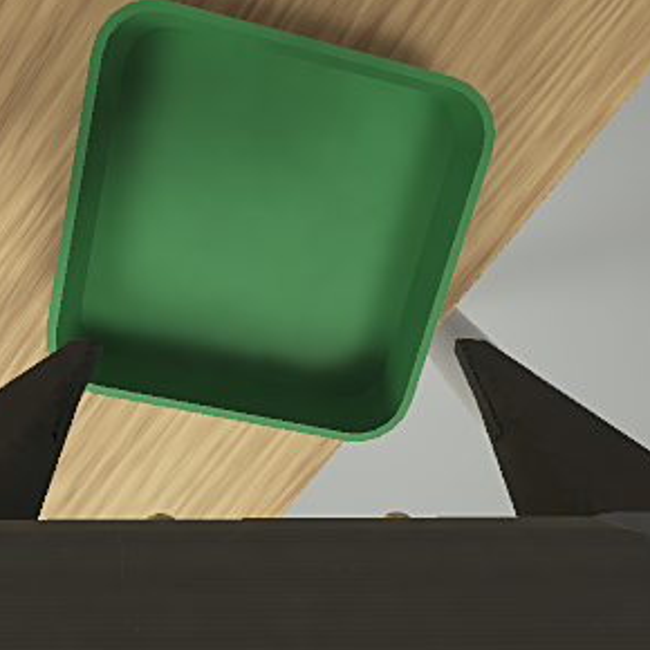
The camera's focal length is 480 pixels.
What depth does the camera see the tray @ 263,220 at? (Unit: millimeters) about 190 mm
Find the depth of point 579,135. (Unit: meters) about 0.196 m
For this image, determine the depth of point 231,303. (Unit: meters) about 0.202 m
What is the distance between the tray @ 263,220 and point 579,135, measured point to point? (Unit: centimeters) about 13.4 cm
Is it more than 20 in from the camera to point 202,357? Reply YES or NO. NO
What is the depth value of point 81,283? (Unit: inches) about 7.3 in
